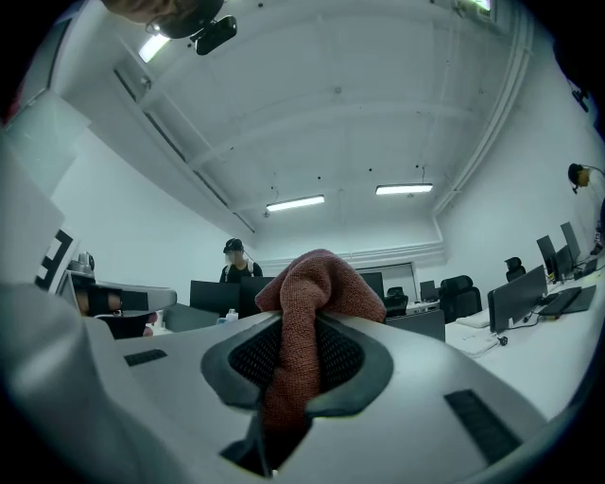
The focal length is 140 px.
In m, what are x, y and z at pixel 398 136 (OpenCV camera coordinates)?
(1.650, -1.739, 1.835)

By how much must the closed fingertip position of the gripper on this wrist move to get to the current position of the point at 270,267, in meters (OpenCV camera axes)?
(-0.846, 0.764, 3.803)

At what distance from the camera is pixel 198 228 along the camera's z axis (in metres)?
2.332

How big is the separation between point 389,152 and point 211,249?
12.805ft

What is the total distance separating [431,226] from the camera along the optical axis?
291.5 centimetres

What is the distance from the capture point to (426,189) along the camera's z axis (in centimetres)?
209.3

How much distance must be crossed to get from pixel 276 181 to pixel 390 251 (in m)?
3.013

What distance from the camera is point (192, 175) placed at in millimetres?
2296

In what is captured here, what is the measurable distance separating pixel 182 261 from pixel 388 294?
3675 mm

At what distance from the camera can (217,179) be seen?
9.125 ft

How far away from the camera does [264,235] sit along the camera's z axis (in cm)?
429.7

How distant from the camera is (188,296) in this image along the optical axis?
6.129 feet

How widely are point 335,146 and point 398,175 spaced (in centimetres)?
157.4

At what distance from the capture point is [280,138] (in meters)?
2.060

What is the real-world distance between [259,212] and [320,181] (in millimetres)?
1898

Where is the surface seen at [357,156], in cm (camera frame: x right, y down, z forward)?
(103.7, -151.4, 230.6)

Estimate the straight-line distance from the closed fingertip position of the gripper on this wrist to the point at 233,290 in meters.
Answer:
0.994

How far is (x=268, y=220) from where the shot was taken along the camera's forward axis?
4139 millimetres

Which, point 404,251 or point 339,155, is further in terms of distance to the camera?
point 404,251

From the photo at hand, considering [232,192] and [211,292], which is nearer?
[211,292]

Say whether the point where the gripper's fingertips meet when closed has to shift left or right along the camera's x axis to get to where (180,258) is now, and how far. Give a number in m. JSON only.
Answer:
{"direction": "left", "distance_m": 1.923}

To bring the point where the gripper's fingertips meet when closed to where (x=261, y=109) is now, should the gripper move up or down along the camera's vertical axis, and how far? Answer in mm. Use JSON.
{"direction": "up", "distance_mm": 1936}

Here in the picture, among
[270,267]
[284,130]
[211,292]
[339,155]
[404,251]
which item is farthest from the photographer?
[270,267]

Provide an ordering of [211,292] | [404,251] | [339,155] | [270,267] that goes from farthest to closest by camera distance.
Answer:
[270,267] → [404,251] → [339,155] → [211,292]

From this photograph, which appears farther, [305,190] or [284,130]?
[305,190]

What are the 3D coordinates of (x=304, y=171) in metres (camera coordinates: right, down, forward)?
(0.072, -1.342, 2.684)

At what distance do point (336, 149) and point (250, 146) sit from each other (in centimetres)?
149.1
